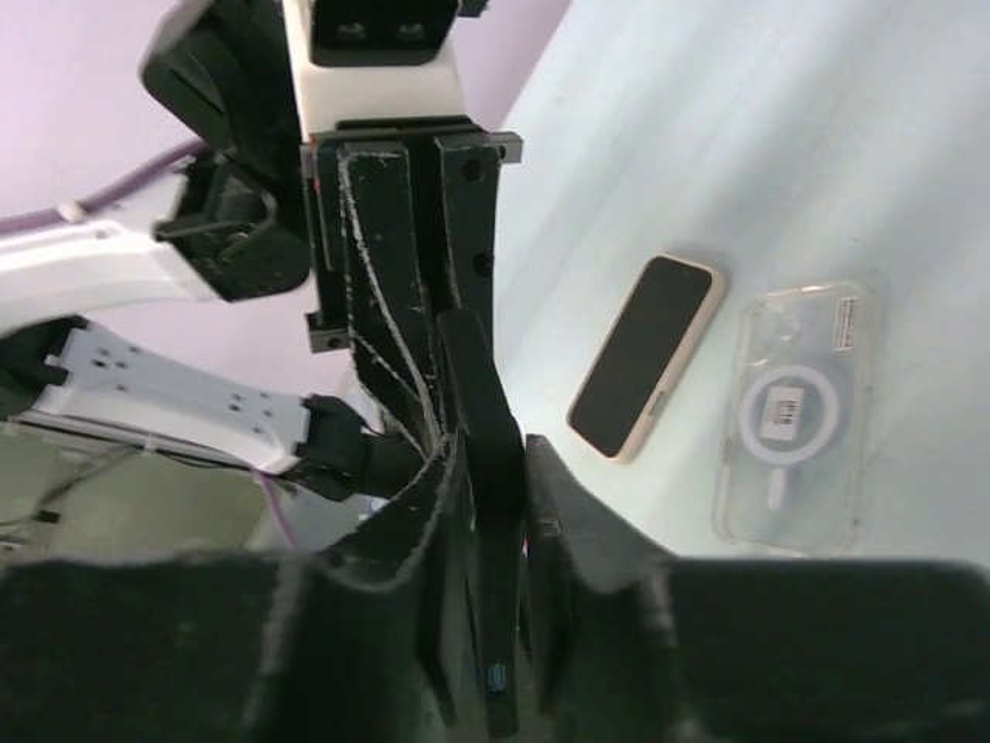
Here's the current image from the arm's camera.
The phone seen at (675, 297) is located 31 cm from the end effector's fingertips.
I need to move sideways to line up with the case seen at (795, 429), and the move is 16 cm to the right.
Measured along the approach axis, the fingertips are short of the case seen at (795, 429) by 10 cm.
